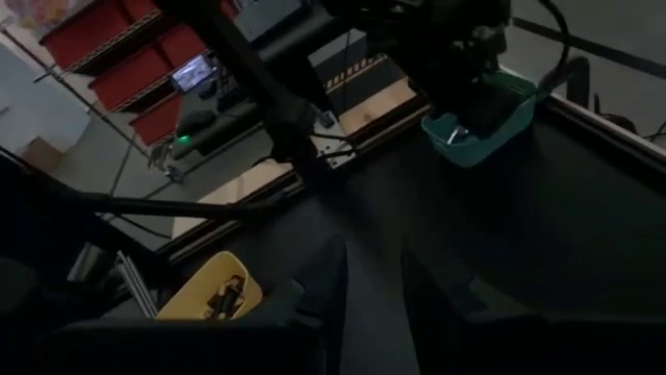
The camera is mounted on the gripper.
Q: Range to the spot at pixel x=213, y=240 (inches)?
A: Looks like 26 inches.
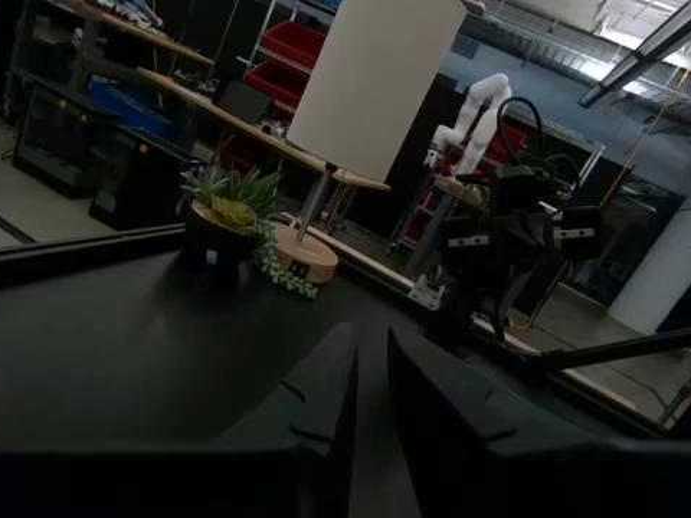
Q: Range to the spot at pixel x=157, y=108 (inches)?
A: Looks like 132 inches.
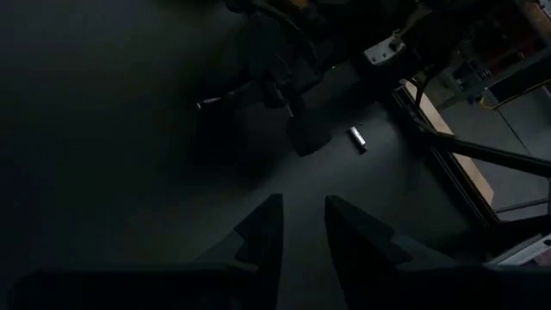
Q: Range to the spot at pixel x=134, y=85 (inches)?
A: Looks like 11 inches.
